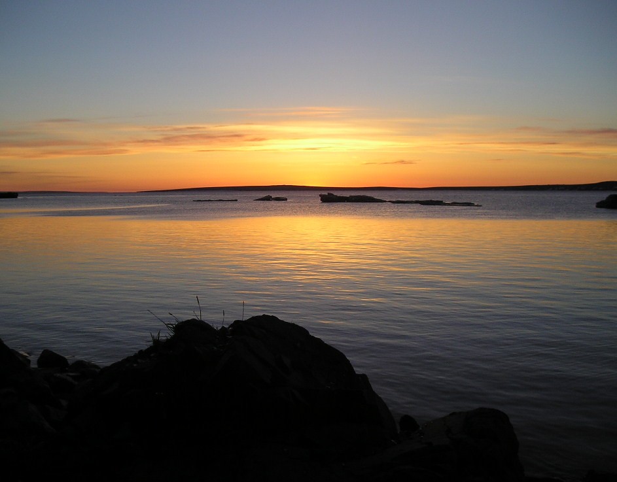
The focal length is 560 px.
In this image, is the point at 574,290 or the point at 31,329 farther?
the point at 574,290

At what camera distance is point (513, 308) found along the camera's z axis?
14.8m

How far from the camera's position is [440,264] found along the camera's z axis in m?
23.5

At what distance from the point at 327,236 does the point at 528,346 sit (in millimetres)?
29489

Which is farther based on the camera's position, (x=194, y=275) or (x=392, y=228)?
(x=392, y=228)

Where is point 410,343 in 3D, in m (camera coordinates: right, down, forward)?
(2.11, 2.12, 11.54)

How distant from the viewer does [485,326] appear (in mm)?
12891

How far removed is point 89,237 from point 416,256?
22978 millimetres

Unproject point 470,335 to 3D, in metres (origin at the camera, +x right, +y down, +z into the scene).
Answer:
(3.49, 2.04, 12.04)

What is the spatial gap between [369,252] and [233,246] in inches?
331

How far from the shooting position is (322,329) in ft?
41.8

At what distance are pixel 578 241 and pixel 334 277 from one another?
70.7ft

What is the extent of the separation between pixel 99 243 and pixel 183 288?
17.6m

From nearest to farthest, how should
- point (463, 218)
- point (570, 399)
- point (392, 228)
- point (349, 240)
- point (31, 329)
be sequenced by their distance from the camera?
point (570, 399)
point (31, 329)
point (349, 240)
point (392, 228)
point (463, 218)

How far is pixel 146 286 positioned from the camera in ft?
59.9

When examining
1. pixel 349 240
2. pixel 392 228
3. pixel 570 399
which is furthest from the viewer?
pixel 392 228

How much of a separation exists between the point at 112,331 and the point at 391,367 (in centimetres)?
645

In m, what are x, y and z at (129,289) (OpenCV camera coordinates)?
(-5.69, 1.54, 17.80)

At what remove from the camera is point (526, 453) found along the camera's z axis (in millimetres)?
6891

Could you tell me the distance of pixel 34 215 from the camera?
71188 millimetres

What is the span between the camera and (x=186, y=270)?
22.0 m

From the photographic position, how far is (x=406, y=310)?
1448 cm

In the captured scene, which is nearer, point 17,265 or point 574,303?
point 574,303
